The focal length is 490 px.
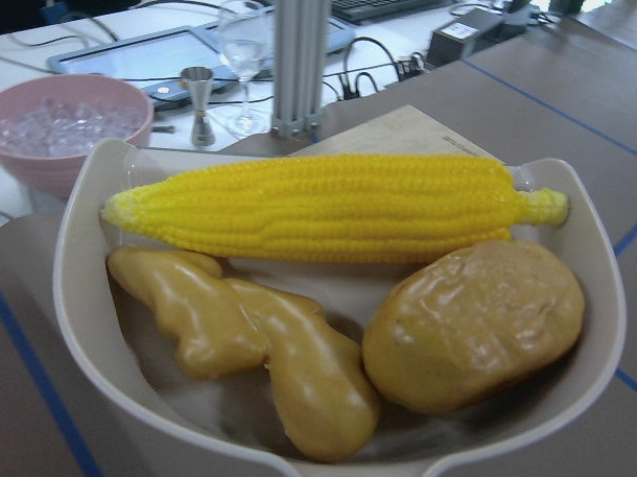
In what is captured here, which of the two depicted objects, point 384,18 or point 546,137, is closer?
point 546,137

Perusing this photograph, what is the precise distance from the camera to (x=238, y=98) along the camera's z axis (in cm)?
84.3

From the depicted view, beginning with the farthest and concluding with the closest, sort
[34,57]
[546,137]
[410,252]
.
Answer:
[34,57]
[546,137]
[410,252]

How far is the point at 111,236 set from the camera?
0.211m

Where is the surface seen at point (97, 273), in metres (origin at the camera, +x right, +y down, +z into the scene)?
(-0.089, 0.014, 0.197)

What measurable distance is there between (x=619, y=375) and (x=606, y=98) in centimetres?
57.2

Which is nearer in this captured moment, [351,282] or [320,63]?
[351,282]

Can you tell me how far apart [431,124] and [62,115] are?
1.612 feet

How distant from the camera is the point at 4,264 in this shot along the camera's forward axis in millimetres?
446

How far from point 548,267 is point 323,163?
3.76 inches

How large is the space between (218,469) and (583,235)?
28.4 centimetres

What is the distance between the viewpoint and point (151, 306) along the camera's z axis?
0.190 m

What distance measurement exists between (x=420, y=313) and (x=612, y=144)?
706 millimetres

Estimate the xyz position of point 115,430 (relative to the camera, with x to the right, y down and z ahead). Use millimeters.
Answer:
(-149, 141, 354)

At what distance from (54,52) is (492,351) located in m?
1.046

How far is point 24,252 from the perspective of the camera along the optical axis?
18.09 inches

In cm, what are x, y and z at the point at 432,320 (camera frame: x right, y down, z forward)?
(3.8, 2.8, 16.2)

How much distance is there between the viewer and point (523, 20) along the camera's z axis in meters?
1.050

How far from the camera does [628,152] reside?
0.708 m

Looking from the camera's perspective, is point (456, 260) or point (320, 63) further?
point (320, 63)

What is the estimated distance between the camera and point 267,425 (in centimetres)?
18.8

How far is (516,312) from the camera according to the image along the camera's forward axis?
164 millimetres

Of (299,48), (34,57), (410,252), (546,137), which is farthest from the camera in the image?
(34,57)
